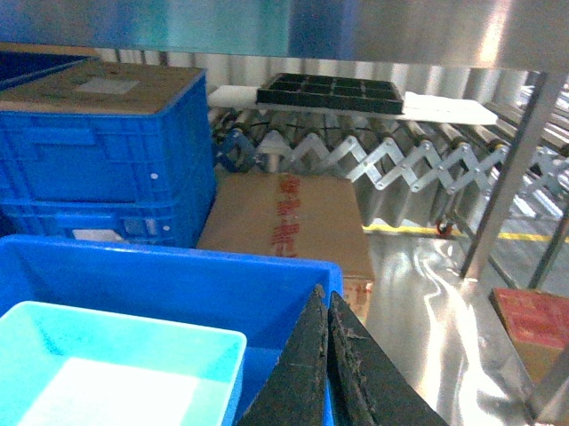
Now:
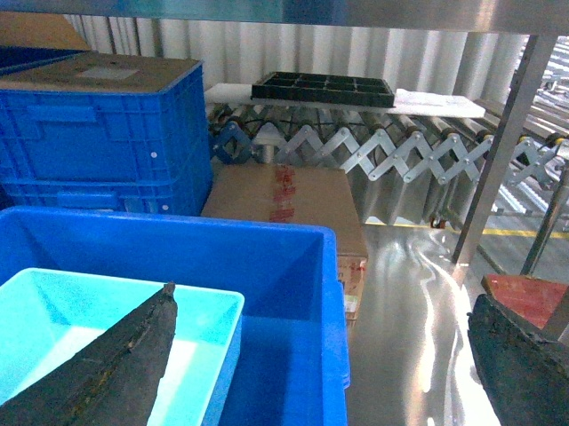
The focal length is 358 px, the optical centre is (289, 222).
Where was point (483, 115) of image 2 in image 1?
[495, 122]
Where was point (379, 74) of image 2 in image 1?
[387, 74]
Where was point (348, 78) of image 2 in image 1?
[356, 81]
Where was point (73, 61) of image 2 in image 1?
[73, 71]
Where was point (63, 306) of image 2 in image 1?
[60, 338]
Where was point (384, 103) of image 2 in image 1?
[392, 110]
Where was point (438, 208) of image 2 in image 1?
[446, 210]
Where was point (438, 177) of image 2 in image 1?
[447, 187]
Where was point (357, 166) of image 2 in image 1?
[364, 175]
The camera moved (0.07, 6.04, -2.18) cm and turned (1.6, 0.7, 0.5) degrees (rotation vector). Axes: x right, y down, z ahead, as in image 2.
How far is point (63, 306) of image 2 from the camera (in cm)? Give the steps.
Same point in image 1: (60, 338)
Lens distortion: small
Corrected for the turn = (60, 338) rotated by (-1.6, -0.7, -0.5) degrees = (53, 352)
Parallax in y = 352 − 306 = 46 px
Pixels from centre = 352 − 222 = 130 px
Depth = (focal length × move down − pixels from centre × move ahead) / parallax = (358 × 6.04 − 130 × (-2.18)) / 46 = (2162.32 − (-283.4)) / 46 = 2445.72 / 46 = 53.2 cm
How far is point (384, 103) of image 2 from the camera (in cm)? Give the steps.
Same point in image 1: (392, 110)
Lens distortion: small
Corrected for the turn = (392, 110) rotated by (-1.6, -0.7, -0.5) degrees = (386, 120)
Parallax in y = 120 − 103 = 17 px
Pixels from centre = 120 − 222 = -102 px
Depth = (focal length × move down − pixels from centre × move ahead) / parallax = (358 × 6.04 − (-102) × (-2.18)) / 17 = (2162.32 − 222.36) / 17 = 1939.96 / 17 = 114.1 cm
